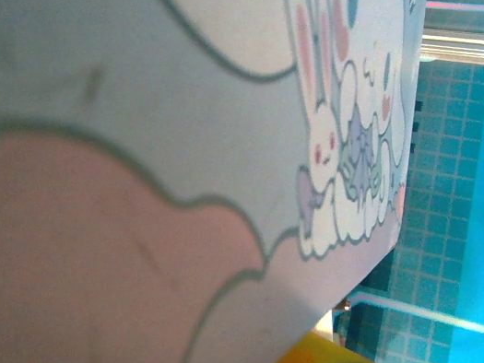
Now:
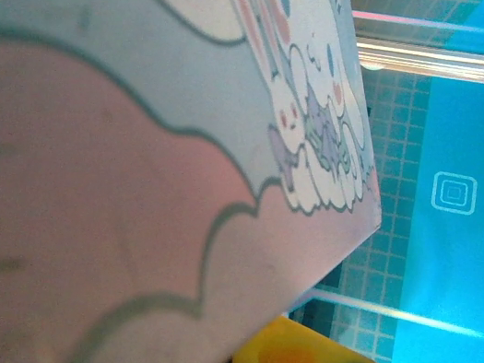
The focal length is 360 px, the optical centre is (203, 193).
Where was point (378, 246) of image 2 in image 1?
[431, 249]
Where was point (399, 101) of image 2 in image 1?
[455, 94]
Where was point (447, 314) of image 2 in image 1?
out of view
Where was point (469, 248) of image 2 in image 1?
out of view
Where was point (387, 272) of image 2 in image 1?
[441, 276]
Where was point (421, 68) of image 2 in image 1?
[479, 57]
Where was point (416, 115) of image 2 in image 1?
[474, 109]
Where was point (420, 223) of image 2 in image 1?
[479, 224]
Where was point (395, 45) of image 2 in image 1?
[450, 34]
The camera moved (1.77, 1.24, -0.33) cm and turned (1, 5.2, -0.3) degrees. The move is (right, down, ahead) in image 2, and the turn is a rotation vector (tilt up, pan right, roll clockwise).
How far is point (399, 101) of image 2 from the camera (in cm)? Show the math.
Match in image 1: (455, 94)
Lens distortion: small
With the camera's turn undone = (455, 94) rotated by (-1, -5.2, 0.3) degrees = (409, 107)
Parallax in x = 409 - 399 = 10 px
Pixels from centre = 409 - 203 = 206 px
Depth = (focal length * move right - pixels from centre * move ahead) / parallax = (360 * 1.77 - 206 * (-0.33)) / 10 = (637.2 - (-67.98)) / 10 = 705.18 / 10 = 70.5 cm
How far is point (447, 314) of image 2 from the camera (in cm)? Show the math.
Match in image 1: out of view, so can't triangulate
Depth ≈ 62.9 cm
